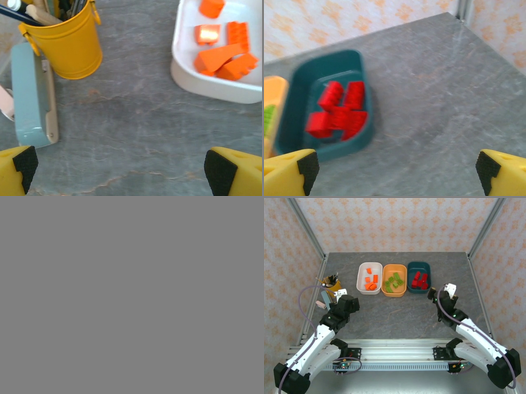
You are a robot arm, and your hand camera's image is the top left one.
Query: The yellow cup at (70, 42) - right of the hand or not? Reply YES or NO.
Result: NO
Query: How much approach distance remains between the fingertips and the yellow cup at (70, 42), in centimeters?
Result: 15.8
